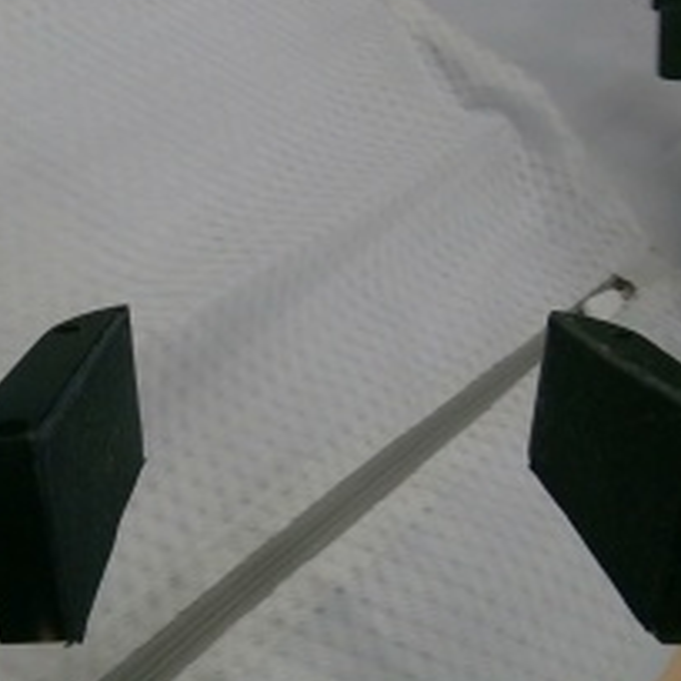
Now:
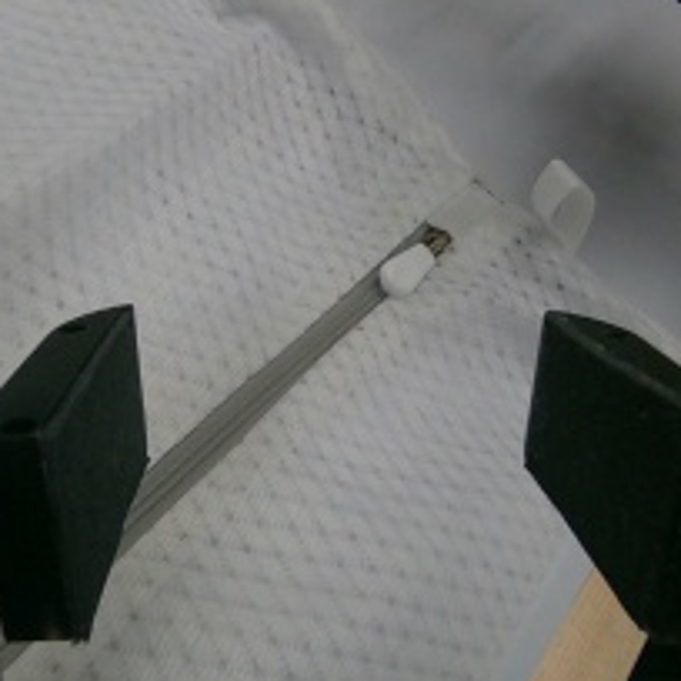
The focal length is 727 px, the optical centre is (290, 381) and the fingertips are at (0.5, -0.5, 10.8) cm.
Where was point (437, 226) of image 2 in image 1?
[624, 278]
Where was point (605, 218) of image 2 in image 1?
out of view
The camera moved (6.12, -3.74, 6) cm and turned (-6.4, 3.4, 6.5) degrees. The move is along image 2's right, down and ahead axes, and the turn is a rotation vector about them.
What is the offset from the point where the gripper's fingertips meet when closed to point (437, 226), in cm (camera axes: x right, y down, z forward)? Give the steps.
Same point in image 1: (624, 278)
Lens distortion: small
Without the rotation = (624, 278) rotated by (6.4, -3.4, -6.5) degrees = (562, 162)
Shift in x = 562 - 437 = 125 px
Pixels from centre = 562 - 290 = 272 px
Depth = (focal length · move right - pixels from centre · move ahead) / shift = (727 · 6.12 - 272 · 6) / 125 = (4449.24 - 1632) / 125 = 2817.24 / 125 = 22.5 cm
Right of the camera = (x - centre x) · depth / focal length = (437 - 290) · 22.5 / 727 = 4.5 cm
Down from the camera = (y - centre y) · depth / focal length = (226 - 381) · 22.5 / 727 = -4.8 cm
Offset = (right, down, depth) - fingertips = (4.5, -4.8, 22.5) - (0.5, -0.5, 10.8) = (4.0, -4.3, 11.7) cm
Between the fingers? no
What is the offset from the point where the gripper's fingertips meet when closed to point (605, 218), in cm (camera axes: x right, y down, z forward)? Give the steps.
Same point in image 1: out of view, so can't triangulate
Depth by eye ≈ 25.1 cm
Right of the camera = (x - centre x) · depth / focal length = (605 - 290) · 25.1 / 727 = 10.9 cm
Down from the camera = (y - centre y) · depth / focal length = (218 - 381) · 25.1 / 727 = -5.6 cm
Offset = (right, down, depth) - fingertips = (10.9, -5.6, 25.1) - (0.5, -0.5, 10.8) = (10.4, -5.1, 14.3) cm
Between the fingers? no
